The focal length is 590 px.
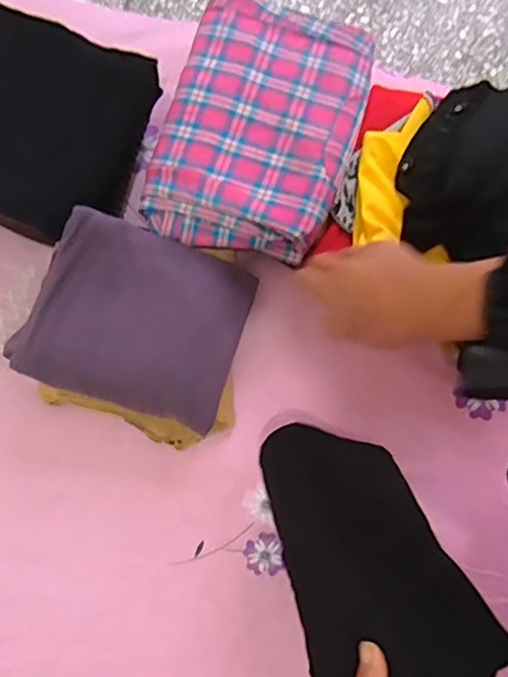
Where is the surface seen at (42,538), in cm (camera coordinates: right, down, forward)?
(-22.8, 21.6, 60.1)

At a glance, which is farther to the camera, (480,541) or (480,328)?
(480,541)

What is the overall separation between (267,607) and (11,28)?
648 mm

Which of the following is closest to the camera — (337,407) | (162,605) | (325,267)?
(325,267)

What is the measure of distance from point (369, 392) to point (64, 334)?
0.334 metres

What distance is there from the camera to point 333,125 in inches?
24.44

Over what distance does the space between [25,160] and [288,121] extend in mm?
283

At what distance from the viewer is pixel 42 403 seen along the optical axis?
0.625m

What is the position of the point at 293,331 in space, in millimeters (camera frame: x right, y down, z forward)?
(43, -6, 677)

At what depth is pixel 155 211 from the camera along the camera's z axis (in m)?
0.622

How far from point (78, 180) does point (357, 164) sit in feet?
1.000

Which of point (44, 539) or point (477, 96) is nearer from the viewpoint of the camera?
point (44, 539)

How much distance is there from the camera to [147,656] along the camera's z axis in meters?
0.584

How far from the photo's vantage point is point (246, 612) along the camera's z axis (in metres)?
0.603

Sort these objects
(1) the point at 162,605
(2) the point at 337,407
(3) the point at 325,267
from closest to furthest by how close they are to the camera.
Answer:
(3) the point at 325,267 → (1) the point at 162,605 → (2) the point at 337,407

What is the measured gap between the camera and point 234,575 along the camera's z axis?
609 millimetres

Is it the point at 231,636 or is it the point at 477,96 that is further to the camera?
the point at 477,96

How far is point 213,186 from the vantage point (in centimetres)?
59.2

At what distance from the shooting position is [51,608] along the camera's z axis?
591mm

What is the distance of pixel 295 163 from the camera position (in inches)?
24.07

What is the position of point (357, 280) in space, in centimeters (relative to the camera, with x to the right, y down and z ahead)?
(8.1, -4.5, 48.5)

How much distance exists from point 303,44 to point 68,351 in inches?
15.69
